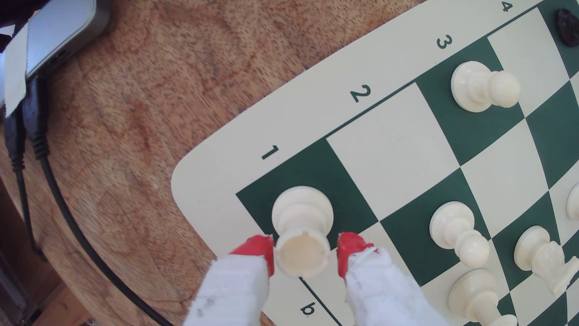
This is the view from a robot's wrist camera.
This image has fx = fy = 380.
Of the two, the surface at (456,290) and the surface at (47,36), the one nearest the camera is the surface at (47,36).
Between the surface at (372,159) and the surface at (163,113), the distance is 8cm.
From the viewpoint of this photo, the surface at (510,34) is 11cm away.
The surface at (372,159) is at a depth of 13cm.
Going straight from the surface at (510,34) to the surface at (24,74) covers 20cm.
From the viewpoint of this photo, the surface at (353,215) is 13cm away.
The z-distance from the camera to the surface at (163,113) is 12cm.
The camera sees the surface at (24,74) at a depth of 10cm.
